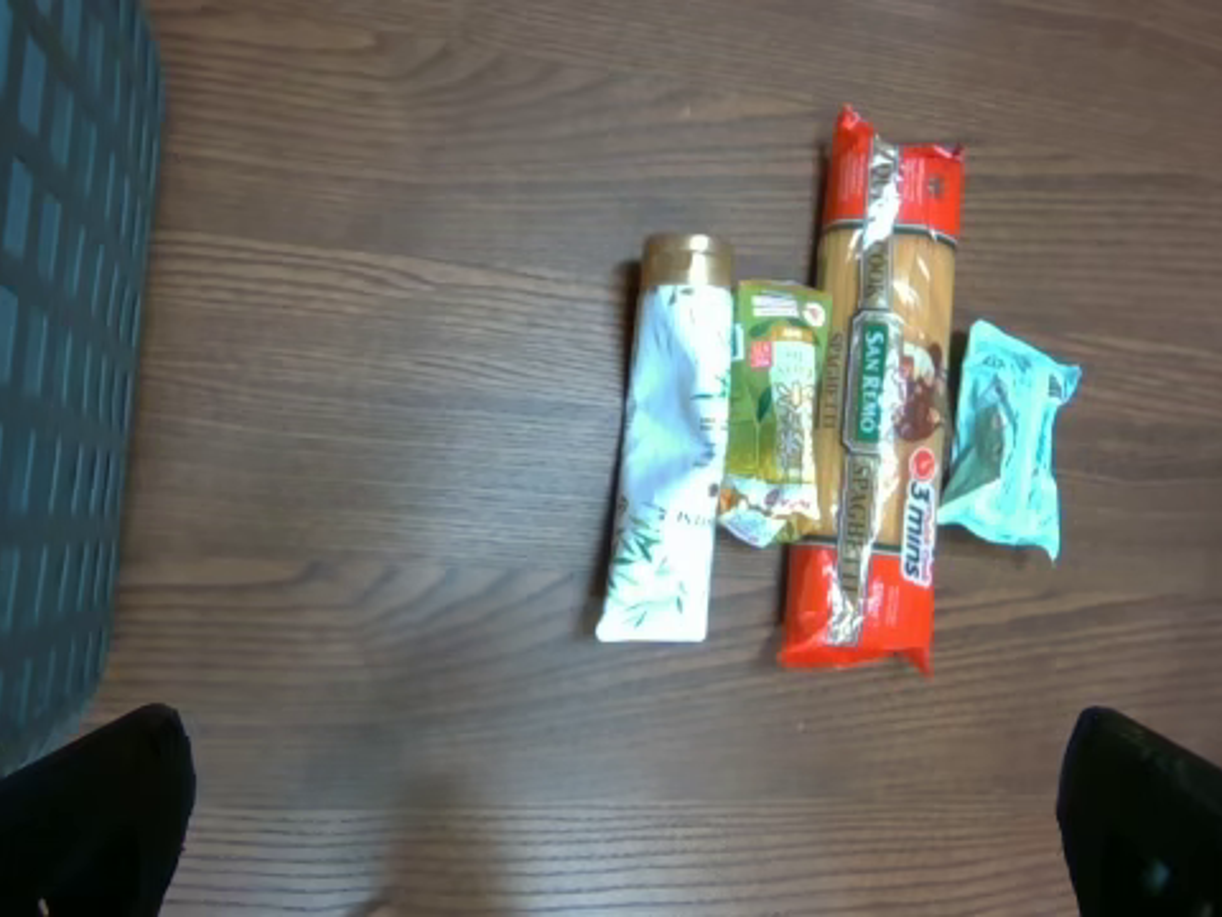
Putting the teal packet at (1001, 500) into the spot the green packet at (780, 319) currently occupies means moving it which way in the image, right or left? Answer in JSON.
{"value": "left"}
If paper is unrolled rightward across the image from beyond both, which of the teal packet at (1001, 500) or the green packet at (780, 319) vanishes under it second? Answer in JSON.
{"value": "the teal packet"}
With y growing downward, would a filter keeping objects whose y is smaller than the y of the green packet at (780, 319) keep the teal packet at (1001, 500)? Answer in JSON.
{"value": "no"}
